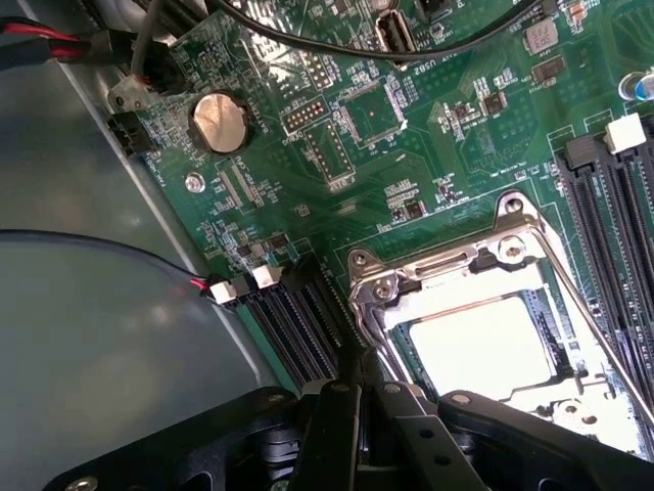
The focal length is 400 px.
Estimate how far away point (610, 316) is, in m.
0.14
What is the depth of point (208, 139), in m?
0.14
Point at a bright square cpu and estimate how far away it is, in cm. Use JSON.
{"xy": [481, 344], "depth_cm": 14.7}
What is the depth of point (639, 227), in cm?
12.2
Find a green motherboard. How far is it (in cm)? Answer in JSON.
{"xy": [307, 154], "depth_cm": 14.2}
